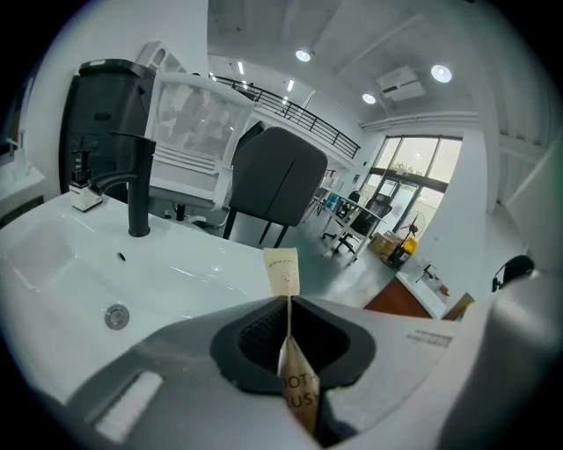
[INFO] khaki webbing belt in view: No.
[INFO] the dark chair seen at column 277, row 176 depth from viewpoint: 0.5 m.
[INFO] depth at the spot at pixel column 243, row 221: 1.4 m.
